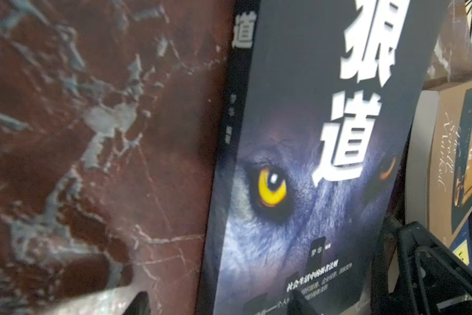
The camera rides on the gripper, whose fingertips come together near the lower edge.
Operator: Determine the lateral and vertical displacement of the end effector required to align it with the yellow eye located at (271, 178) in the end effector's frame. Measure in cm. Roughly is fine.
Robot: right by 2 cm, up by 3 cm
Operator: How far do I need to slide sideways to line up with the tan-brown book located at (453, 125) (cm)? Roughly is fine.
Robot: right by 21 cm
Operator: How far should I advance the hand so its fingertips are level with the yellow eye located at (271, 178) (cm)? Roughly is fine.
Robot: around 3 cm
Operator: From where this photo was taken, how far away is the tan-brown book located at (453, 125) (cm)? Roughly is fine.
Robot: around 24 cm
